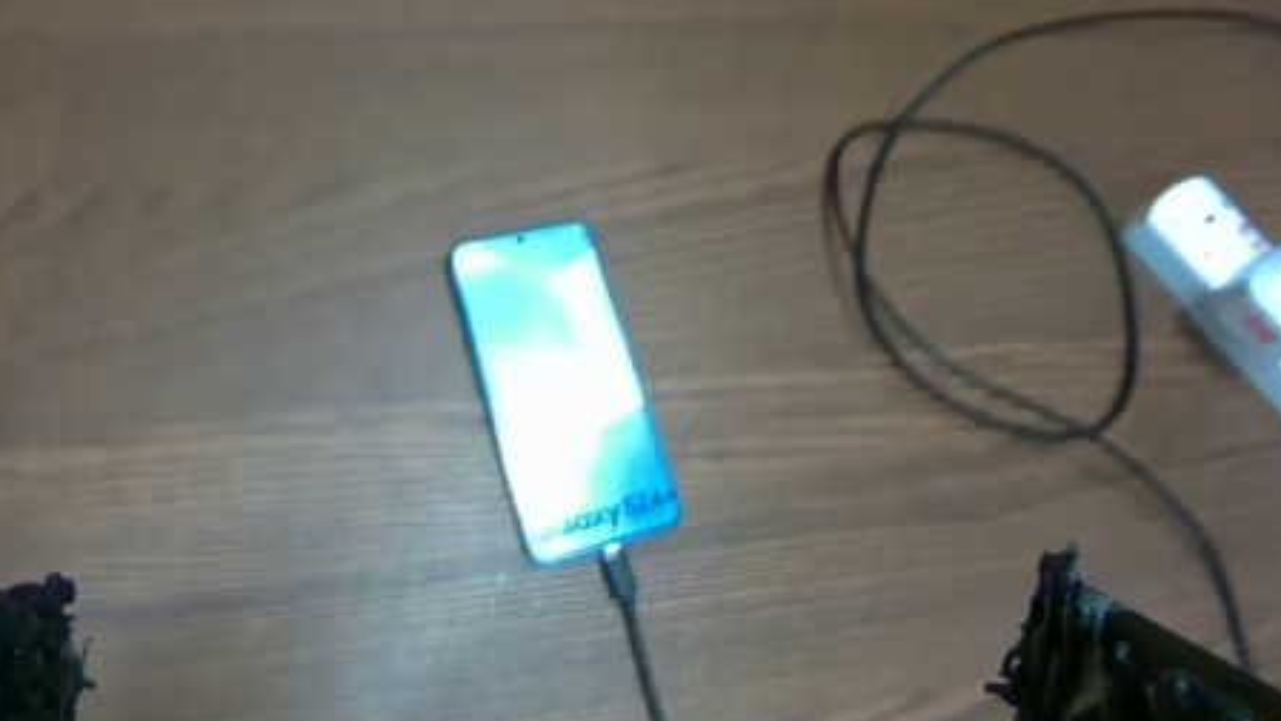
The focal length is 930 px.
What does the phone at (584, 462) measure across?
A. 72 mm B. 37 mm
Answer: A.
